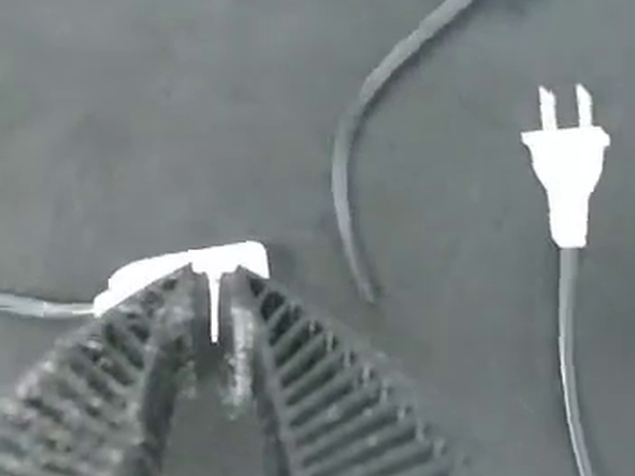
Pixel (225,120) or pixel (165,312), which one's closer?
[A] pixel (165,312)
[B] pixel (225,120)
A

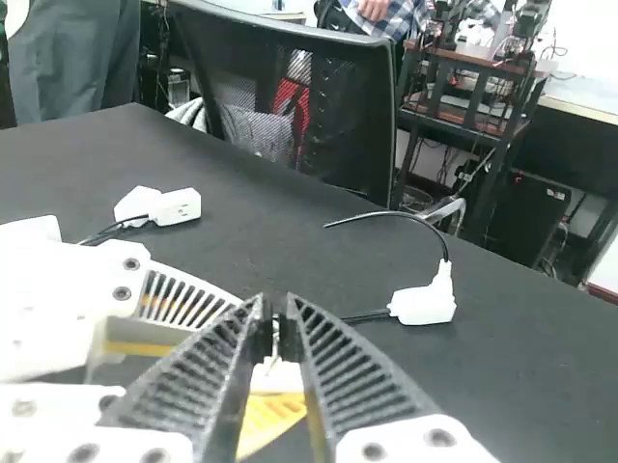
Pixel (522,205) or pixel (274,202), which one's closer?
[A] pixel (274,202)
[B] pixel (522,205)
A

